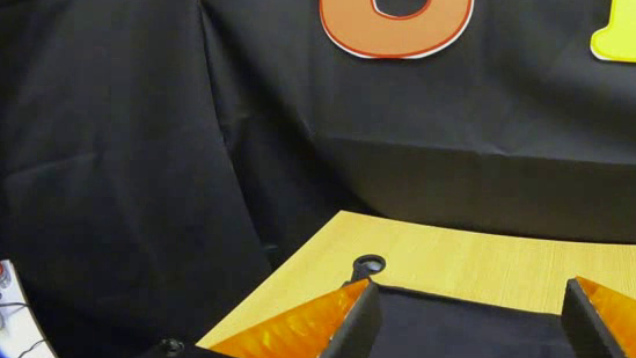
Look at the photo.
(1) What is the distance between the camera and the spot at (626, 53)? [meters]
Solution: Estimated at 0.324 m.
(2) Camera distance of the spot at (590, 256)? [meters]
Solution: Its depth is about 0.464 m.
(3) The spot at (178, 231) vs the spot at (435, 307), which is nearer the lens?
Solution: The spot at (435, 307), by the look of it.
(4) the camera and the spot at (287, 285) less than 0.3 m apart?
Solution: no
